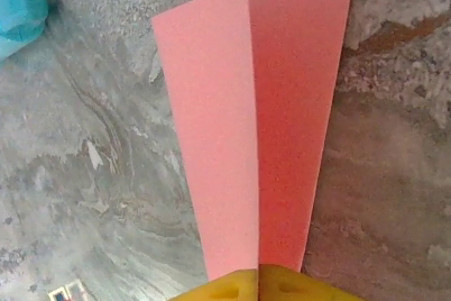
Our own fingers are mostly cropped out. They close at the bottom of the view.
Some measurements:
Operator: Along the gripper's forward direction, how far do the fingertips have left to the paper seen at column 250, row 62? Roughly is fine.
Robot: 0.04 m
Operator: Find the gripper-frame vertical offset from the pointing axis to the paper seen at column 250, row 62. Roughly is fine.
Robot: 0.04 m up
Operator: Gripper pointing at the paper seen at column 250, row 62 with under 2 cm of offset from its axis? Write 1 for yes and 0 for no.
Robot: 0
